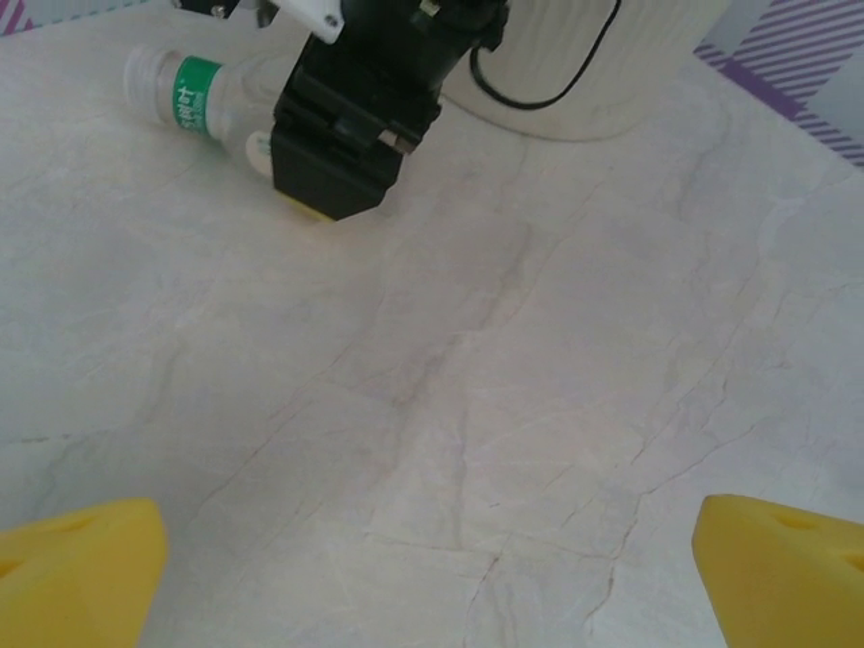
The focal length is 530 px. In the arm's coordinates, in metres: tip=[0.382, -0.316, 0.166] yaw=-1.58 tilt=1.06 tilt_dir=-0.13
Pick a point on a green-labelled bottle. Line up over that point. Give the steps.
Green-labelled bottle: pixel (182, 93)
Spot straight below the gripper: (353, 610)
Offset right in the image ≈ -0.109 m
Offset up in the image ≈ 0.234 m
Image right, in the arm's axes = (cos(yaw), sin(yaw)) = (cos(-1.58), sin(-1.58)) = (-0.009, -1.000)
Image up, in the arm's axes = (-sin(yaw), cos(yaw)) = (1.000, -0.009)
Move = offset right · image right + offset up · image up = -0.109 · (-0.009, -1.000) + 0.234 · (1.000, -0.009) = (0.235, 0.107) m
Target = tip + move = (0.382, -0.316) + (0.235, 0.107) = (0.617, -0.209) m
Length of the move = √(0.235² + 0.107²) = 0.258 m
Lined up before the move (within 0.02 m)? 0.258 ≥ 0.02, so no
